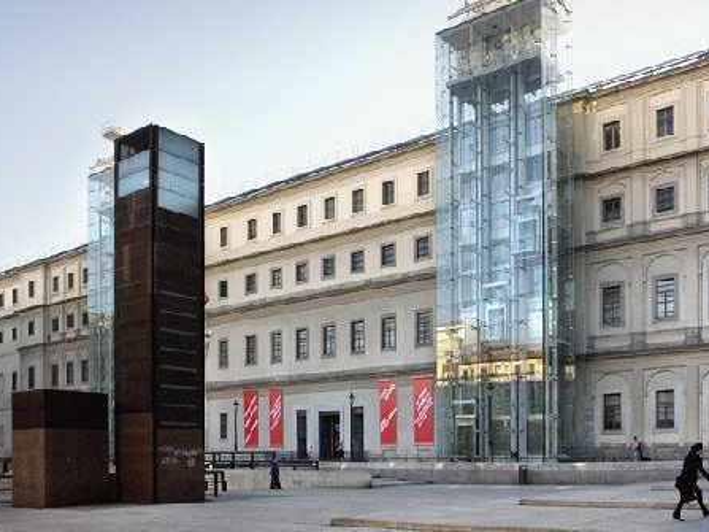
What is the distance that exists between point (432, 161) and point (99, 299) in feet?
107

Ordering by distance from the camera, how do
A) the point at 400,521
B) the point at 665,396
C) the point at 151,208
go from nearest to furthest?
the point at 400,521, the point at 151,208, the point at 665,396

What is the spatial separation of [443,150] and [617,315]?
11927mm

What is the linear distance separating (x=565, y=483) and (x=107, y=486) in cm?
1649

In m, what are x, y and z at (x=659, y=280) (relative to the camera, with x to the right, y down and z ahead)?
(13.28, 0.62, 47.07)

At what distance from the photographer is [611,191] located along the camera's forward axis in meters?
48.8

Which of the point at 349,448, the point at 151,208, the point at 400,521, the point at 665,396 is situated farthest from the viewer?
the point at 349,448

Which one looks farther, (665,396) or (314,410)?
(314,410)

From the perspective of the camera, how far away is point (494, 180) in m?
51.4

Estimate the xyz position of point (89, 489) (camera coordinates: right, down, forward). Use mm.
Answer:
(-6904, 5839, 28926)

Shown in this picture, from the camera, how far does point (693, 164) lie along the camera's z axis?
45663 millimetres

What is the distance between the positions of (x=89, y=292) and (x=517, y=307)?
40.1 m

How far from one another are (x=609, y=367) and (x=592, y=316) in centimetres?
249

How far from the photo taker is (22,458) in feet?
94.1

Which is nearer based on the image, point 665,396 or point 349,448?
point 665,396

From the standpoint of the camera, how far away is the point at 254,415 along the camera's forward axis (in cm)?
6634

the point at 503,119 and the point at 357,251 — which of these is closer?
the point at 503,119

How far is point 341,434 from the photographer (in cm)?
5993

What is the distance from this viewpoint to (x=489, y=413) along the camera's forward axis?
50.6 m

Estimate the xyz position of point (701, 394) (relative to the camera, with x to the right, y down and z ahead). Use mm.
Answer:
(14517, 5375, 45030)

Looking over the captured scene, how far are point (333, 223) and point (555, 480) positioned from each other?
27530 millimetres

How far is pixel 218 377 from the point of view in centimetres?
7023

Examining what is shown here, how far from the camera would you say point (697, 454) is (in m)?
19.8
